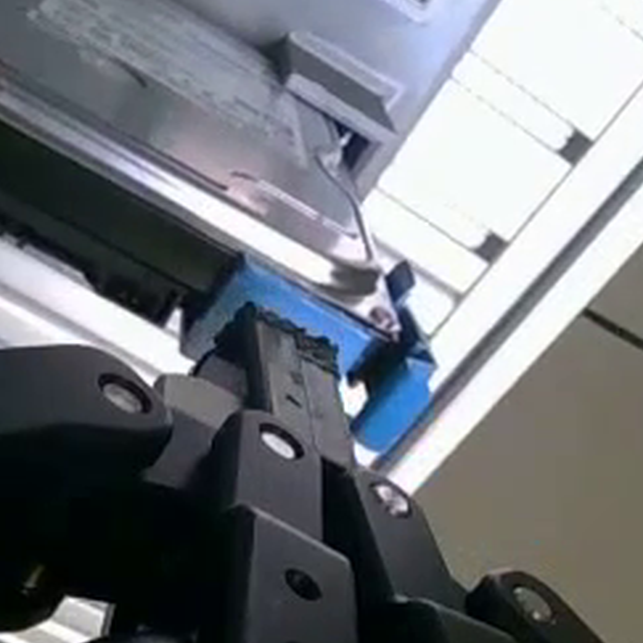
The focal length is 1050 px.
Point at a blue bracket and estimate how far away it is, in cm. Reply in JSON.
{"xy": [392, 366], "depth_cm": 17.8}
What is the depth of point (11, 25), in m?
0.182
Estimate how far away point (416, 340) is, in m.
0.180
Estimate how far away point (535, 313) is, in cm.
34.7
